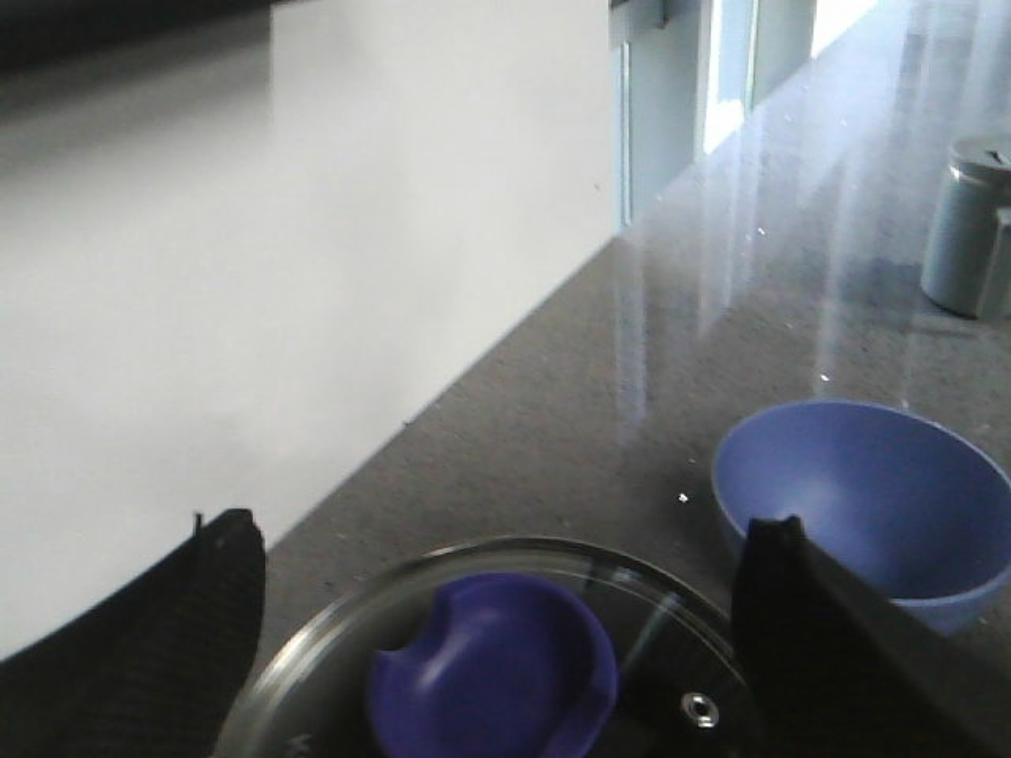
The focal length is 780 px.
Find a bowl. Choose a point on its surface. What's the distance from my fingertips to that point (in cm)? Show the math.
Where the fingertips would meet: at (503, 568), depth ≈ 11.6 cm
Bowl: at (511, 670), depth ≈ 20.2 cm
Ahead = object depth - fingertip depth = 20.2 - 11.6 = 8.6 cm
Right of the fingertips ≈ 0.2 cm
Down from the fingertips ≈ 5.0 cm
Straight-line distance = √(ahead² + right² + down²) = √(8.6² + 0.2² + 5.0²) = 9.9 cm
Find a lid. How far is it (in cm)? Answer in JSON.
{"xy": [683, 695], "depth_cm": 22.2}
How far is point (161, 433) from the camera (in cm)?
40.2
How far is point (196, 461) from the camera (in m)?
0.426
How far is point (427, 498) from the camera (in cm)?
50.8
